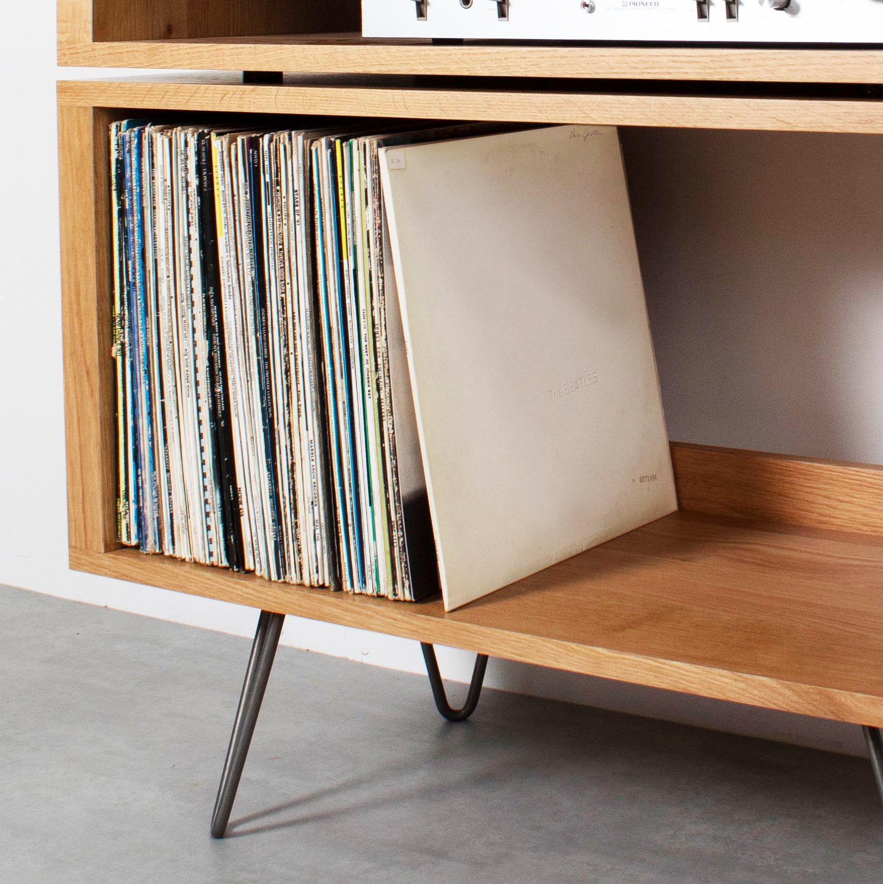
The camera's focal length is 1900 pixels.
Tell me how long the vinyl record sleeve at pixel x=525, y=349 is, end to end. A rough figure will do. Answer: approx. 0.3 meters
Tell me how long the metal leg foot at pixel x=246, y=715 is, end to end. A rough figure will do. Answer: approx. 0.2 meters
How wide is the row of vinyl records, so I know how far to open the claw? A rough figure will do. Answer: approx. 0.3 meters
If I drew a straight line from the cabinet side panel at pixel x=86, y=330 to the metal leg foot at pixel x=246, y=715, how long would it be? A rough figure will do. Answer: approx. 0.3 meters
closer to camera: the metal leg foot at pixel x=246, y=715 or the row of vinyl records? Answer: the row of vinyl records
Distance of the cabinet side panel at pixel x=86, y=330 from the lens? A rough figure will do. Answer: approx. 1.4 meters
